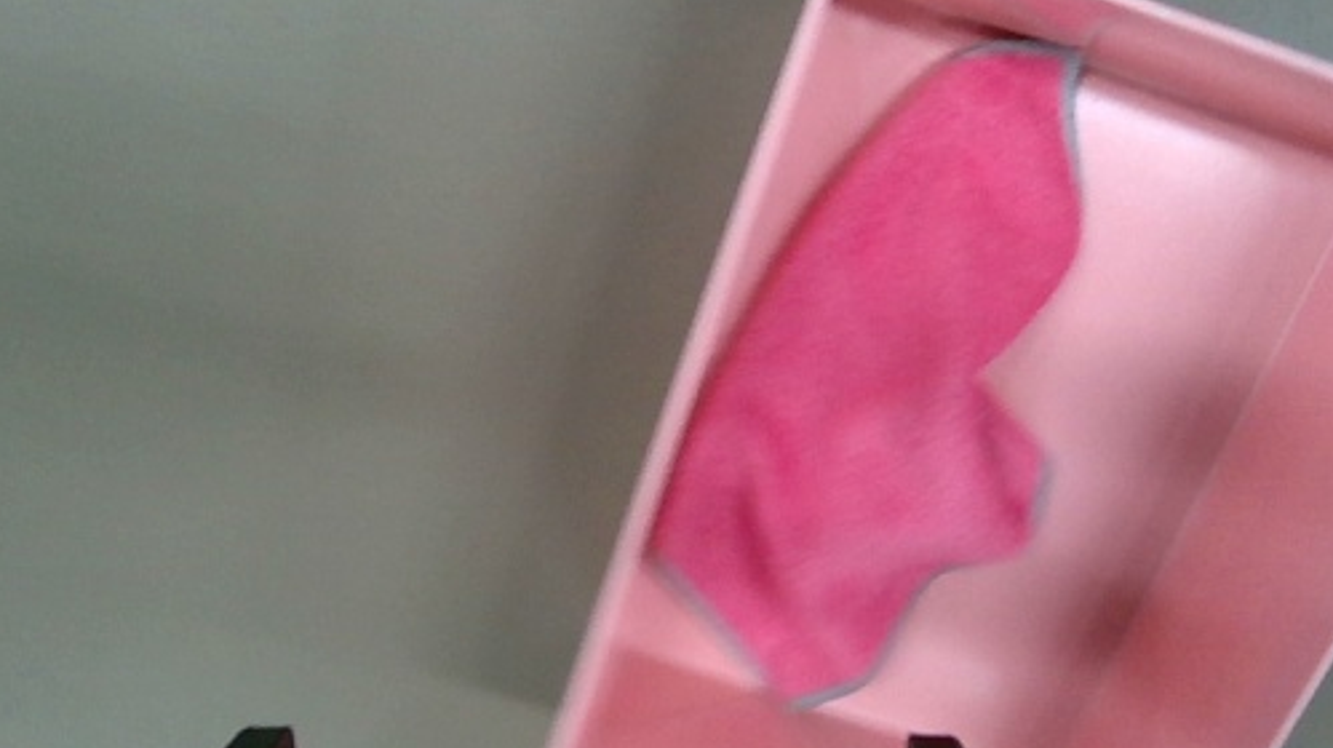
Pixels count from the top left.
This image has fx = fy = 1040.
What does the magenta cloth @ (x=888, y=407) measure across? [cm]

13.2

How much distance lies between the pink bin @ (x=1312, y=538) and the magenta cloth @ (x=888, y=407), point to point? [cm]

16.0

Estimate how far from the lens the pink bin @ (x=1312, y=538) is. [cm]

36.6

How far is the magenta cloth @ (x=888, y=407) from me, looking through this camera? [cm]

43.0

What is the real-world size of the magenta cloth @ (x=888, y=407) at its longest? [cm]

27.2

